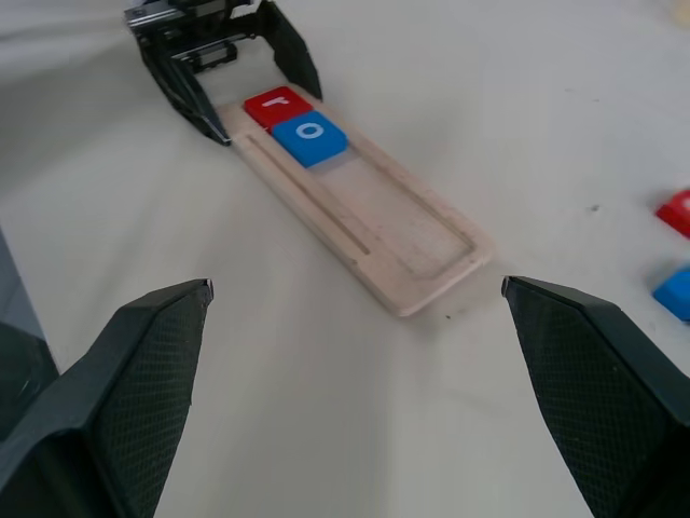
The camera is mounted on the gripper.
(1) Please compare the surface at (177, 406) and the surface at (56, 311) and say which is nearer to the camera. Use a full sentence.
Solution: Of the surface at (177, 406) and the surface at (56, 311), the one in front from the camera's view is the surface at (177, 406).
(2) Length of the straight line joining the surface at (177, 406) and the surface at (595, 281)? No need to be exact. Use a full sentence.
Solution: The distance separating the surface at (177, 406) and the surface at (595, 281) is roughly 19 cm.
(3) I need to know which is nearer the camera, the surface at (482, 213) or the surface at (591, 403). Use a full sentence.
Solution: Between the surface at (482, 213) and the surface at (591, 403), the one closer to the camera is the surface at (591, 403).
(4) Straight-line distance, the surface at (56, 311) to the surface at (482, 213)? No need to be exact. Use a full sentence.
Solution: The distance from the surface at (56, 311) to the surface at (482, 213) is 21 cm.
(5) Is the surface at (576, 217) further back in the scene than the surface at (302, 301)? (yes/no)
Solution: yes
